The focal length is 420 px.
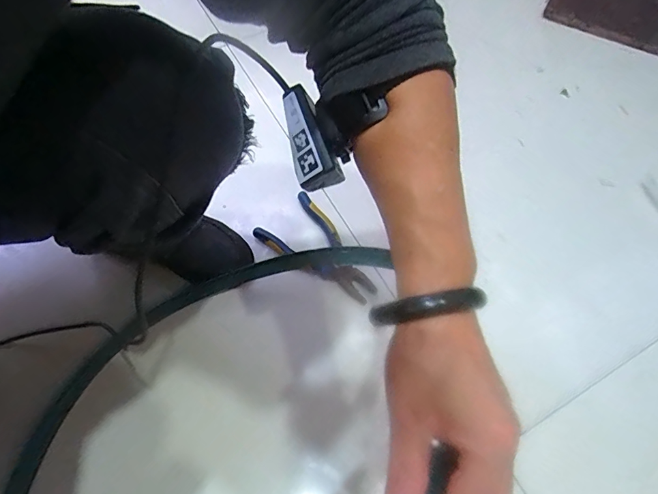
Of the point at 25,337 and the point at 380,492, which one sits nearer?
the point at 380,492

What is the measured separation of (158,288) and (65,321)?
13.4 centimetres

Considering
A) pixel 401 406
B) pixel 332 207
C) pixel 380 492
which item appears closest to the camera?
pixel 401 406

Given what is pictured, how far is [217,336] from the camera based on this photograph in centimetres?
56.4

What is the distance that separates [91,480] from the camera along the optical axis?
0.48 meters

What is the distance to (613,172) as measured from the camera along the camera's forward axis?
0.69 meters

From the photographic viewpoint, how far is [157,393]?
52.9cm

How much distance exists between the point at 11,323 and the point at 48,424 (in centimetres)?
15.8

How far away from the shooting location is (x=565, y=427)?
53.6 cm

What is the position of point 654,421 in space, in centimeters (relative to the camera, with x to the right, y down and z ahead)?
(41.0, 22.0, 53.4)

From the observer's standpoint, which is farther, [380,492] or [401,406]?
[380,492]

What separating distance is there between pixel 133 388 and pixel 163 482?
117 millimetres

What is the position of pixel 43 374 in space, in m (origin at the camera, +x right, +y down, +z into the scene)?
(-0.359, 0.161, 0.528)

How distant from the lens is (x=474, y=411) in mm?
210

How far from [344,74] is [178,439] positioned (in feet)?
1.53

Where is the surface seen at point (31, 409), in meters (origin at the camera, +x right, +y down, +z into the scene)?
(-0.358, 0.195, 0.504)

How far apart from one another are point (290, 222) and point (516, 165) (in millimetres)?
433

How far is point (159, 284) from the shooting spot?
0.57m

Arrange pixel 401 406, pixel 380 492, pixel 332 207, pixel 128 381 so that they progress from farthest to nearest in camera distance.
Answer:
pixel 332 207 > pixel 128 381 > pixel 380 492 > pixel 401 406

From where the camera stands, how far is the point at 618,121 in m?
0.74

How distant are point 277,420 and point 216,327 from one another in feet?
0.48

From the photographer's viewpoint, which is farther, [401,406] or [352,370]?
[352,370]

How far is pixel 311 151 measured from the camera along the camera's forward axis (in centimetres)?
28.5
